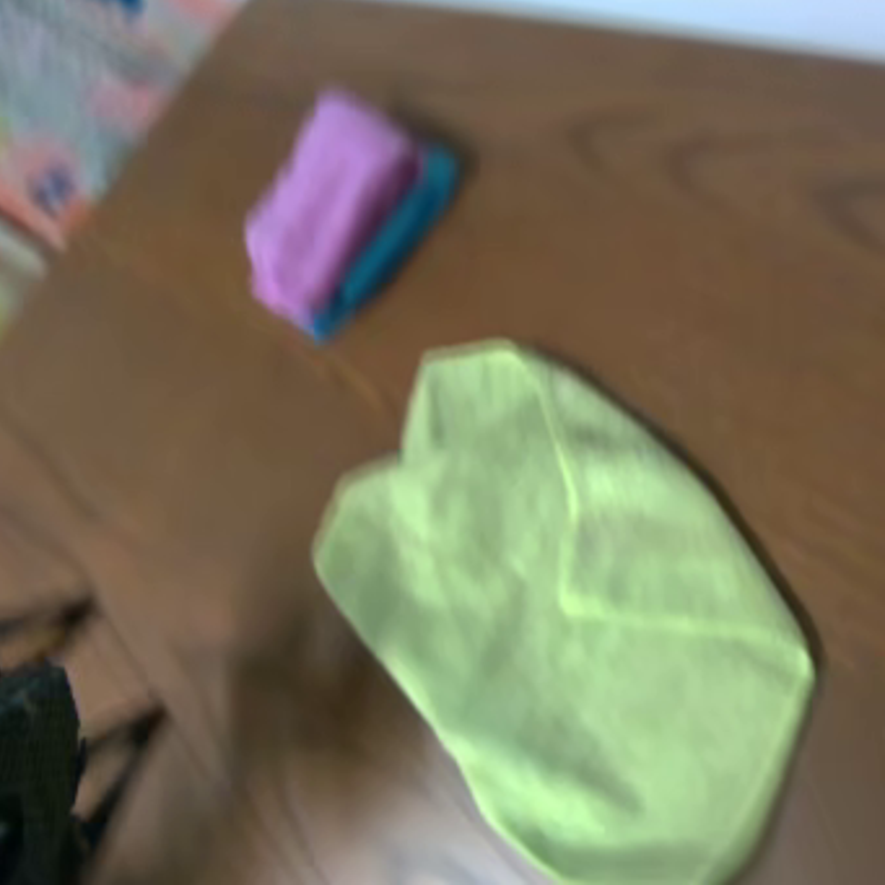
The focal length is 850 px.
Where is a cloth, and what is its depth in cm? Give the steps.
Position in the image: (546, 582)
Edges: (428, 721), (722, 515)
Span in pixels = √((722 - 428)² + (721 - 515)²) = 359 px
Physical span ≈ 20.4 cm
Distance from the camera = focal length · physical span / span in pixels = 850 · 20.4 / 359 = 48.3 cm
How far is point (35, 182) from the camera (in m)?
1.037
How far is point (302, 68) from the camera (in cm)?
81.6
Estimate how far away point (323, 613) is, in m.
0.551
